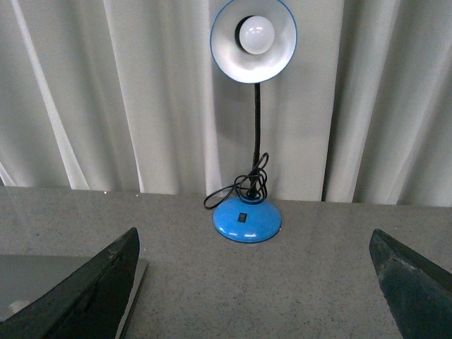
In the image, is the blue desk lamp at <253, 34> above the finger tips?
yes
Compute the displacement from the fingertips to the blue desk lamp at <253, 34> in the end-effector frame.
right by 2.6 centimetres; up by 4.3 centimetres; forward by 33.6 centimetres
